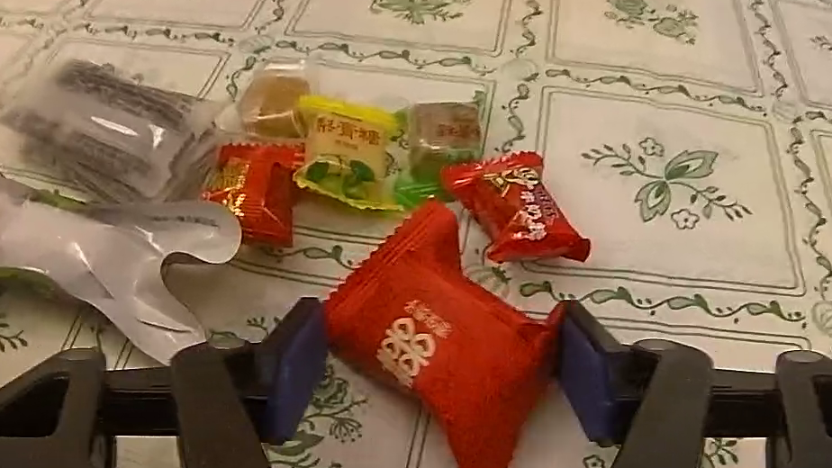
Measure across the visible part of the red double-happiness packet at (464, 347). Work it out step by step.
Real span ≈ 5.3 cm
Edge pixels: (372, 252), (529, 413)
Span in the image = √((529 - 372)² + (413 - 252)²) = 225 px
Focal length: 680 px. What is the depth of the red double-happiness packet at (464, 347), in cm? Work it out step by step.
Depth = focal length · real span / span in the image = 680 · 5.3 / 225 = 16.0 cm
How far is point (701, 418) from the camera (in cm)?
7.3
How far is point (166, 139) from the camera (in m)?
0.19
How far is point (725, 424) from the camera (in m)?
0.08
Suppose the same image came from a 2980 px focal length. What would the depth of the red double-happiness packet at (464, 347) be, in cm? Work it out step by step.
Depth = focal length · real span / span in the image = 2980 · 5.3 / 225 = 70.2 cm
